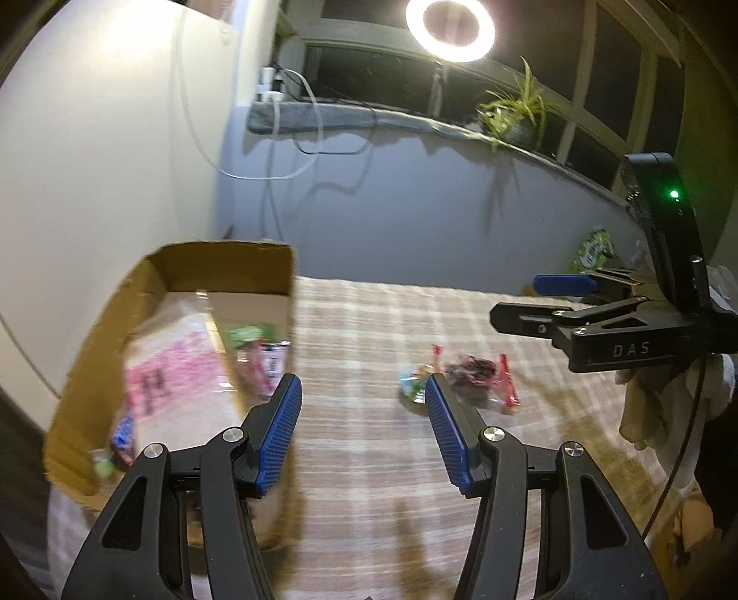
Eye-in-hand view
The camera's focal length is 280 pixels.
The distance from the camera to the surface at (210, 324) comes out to 6.6in.
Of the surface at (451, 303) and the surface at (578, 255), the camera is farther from the surface at (578, 255).
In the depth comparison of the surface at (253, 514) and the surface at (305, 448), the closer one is the surface at (253, 514).
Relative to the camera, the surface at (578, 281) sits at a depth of 7.2in.
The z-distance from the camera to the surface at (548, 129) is 45.9in.
